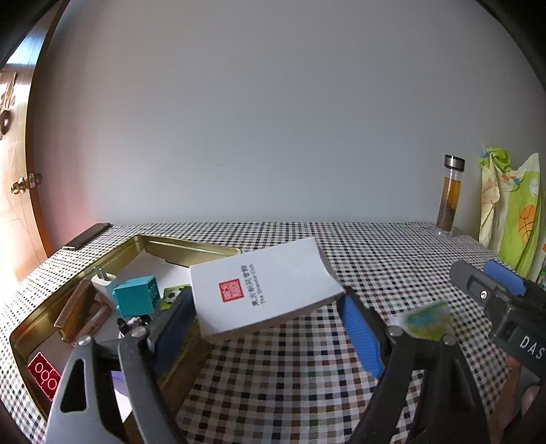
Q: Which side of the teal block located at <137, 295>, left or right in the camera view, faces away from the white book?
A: Left.
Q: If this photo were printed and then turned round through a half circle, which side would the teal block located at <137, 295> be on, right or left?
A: Right.
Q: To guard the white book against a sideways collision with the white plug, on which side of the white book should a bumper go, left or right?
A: Left.
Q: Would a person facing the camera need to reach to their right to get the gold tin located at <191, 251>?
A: Yes.
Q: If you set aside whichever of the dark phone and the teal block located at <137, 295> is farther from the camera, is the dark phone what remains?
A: No.
